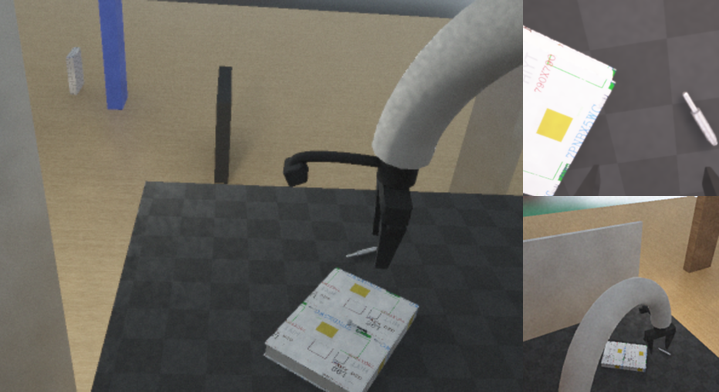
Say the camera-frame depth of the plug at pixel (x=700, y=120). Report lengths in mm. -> 170 millimeters
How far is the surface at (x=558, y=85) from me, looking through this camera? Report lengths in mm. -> 141 millimeters
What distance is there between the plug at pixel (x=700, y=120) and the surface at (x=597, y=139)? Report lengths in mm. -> 81 millimeters
